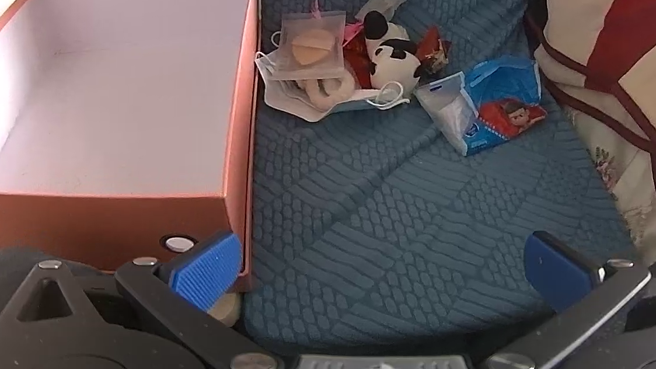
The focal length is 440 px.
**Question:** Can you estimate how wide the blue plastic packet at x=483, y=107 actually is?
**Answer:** 8.8 centimeters.

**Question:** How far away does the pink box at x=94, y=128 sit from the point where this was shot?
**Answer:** 40.0 centimeters.

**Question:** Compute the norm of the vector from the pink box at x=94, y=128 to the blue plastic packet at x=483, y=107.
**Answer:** 43.2 centimeters.

